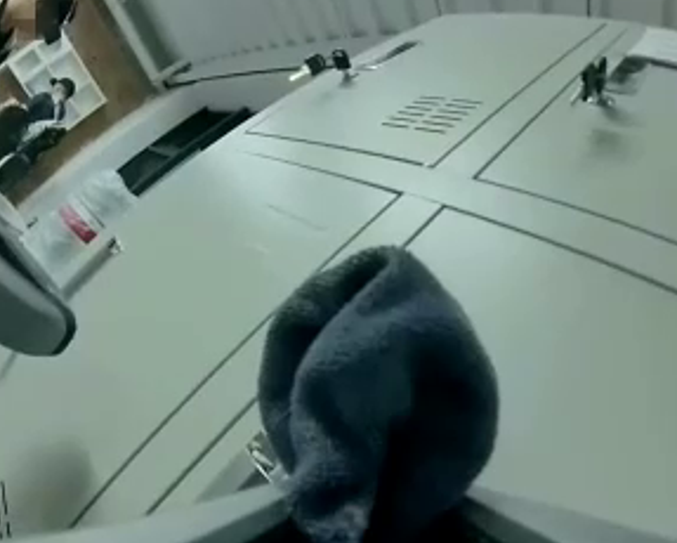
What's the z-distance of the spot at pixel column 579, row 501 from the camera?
The spot at pixel column 579, row 501 sits about 0.083 m away.
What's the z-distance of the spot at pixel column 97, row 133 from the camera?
The spot at pixel column 97, row 133 sits about 3.895 m away.
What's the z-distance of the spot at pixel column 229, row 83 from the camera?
The spot at pixel column 229, row 83 sits about 3.104 m away.
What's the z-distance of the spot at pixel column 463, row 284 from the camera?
The spot at pixel column 463, row 284 sits about 0.155 m away.
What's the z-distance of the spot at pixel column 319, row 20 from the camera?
The spot at pixel column 319, row 20 sits about 2.196 m away.
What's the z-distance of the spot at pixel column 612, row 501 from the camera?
The spot at pixel column 612, row 501 sits about 0.078 m away.
